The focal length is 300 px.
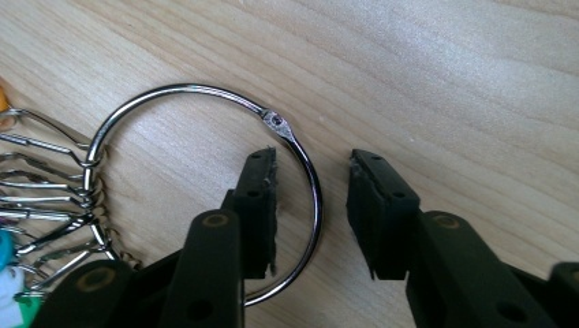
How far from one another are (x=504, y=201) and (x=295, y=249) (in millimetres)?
81

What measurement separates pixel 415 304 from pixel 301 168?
58mm

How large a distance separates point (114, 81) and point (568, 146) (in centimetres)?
16.5

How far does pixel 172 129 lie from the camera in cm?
11.0

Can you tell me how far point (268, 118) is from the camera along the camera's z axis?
0.105 meters

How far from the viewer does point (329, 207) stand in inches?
4.45

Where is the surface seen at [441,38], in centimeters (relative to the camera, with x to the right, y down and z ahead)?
(5.2, -4.2, 10.0)

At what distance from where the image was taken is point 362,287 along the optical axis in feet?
0.390

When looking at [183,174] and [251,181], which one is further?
[183,174]

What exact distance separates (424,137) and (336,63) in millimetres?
41

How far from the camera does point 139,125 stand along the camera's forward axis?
110 millimetres

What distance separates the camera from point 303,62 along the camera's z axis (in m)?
0.104

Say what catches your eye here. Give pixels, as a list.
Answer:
- big metal ring (204, 96)

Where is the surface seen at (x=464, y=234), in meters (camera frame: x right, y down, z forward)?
(0.038, 0.015, 0.064)

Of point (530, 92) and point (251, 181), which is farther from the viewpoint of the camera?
point (530, 92)

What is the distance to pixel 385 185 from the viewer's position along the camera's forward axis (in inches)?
2.91

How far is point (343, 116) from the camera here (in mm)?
107
